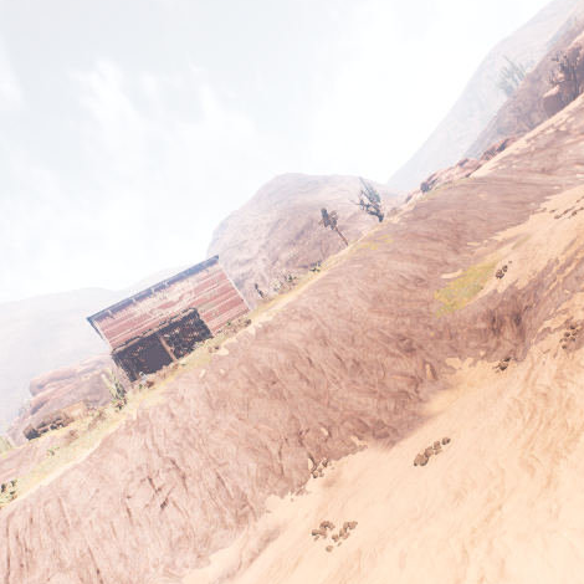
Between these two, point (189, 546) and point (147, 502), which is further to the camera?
point (147, 502)

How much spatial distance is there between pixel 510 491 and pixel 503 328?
6185 millimetres

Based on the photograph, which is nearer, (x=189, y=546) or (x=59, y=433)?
(x=189, y=546)

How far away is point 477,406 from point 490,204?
42.3ft

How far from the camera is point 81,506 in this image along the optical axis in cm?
1166

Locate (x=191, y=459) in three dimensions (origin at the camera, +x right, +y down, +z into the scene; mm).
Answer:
(-2927, 5005, 11947)

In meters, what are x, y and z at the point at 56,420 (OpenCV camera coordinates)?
(-13.31, 7.42, 23.75)

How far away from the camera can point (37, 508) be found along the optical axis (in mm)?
12067

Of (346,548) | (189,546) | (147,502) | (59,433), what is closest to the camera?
(346,548)

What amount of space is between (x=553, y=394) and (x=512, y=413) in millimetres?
714

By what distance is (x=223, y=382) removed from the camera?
539 inches

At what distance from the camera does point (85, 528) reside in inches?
444

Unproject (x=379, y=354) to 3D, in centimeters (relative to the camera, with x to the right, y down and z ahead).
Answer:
(288, 206, 1262)

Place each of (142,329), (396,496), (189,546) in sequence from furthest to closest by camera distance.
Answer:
(142,329), (189,546), (396,496)

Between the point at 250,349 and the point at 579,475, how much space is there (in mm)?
11528

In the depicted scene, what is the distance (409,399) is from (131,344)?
21789 mm

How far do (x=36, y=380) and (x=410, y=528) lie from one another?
248 feet

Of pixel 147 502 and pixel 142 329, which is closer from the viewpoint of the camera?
pixel 147 502

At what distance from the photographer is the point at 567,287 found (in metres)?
6.95

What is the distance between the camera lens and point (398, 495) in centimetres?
660

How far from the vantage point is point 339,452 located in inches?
409

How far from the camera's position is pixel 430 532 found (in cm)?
491

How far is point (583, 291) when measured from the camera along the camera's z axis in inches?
252
